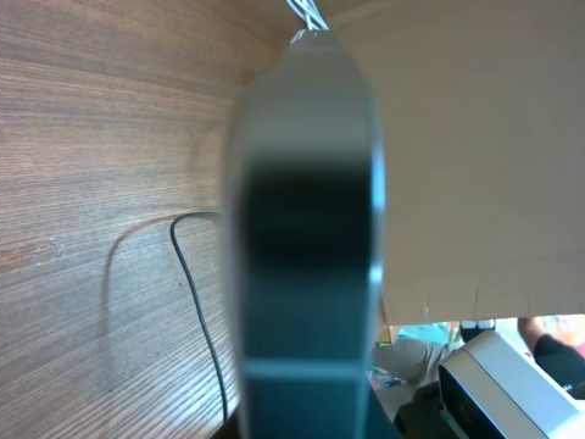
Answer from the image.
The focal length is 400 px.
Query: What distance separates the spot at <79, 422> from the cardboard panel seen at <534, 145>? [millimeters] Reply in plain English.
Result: Estimated: 868 mm.
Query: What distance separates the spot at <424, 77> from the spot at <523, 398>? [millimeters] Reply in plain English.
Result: Estimated: 847 mm.
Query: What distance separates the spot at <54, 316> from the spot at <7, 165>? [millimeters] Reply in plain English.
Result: Estimated: 119 mm.
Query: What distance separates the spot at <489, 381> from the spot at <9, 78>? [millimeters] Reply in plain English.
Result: Estimated: 375 mm.
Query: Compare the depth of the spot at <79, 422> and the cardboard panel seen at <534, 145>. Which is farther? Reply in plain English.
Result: My answer is the cardboard panel seen at <534, 145>.
